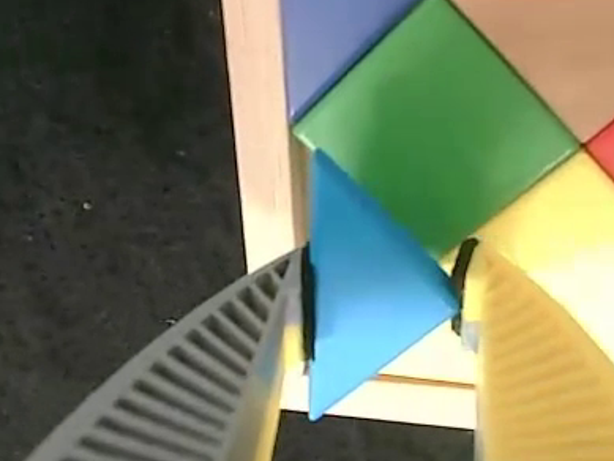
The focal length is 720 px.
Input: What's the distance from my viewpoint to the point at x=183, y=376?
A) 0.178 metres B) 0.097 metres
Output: B
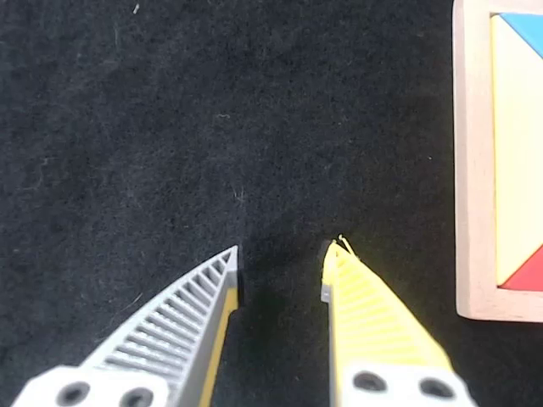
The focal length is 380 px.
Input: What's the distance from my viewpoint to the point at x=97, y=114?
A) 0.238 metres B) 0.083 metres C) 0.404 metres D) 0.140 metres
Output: D
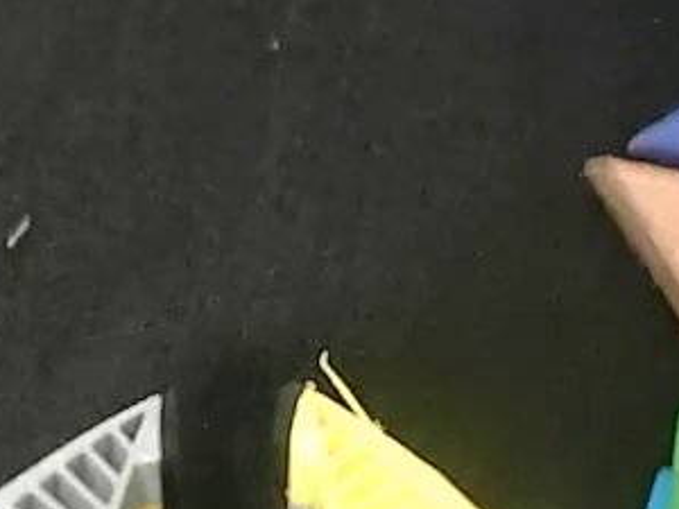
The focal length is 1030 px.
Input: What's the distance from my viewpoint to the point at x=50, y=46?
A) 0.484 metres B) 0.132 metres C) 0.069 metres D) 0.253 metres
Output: B
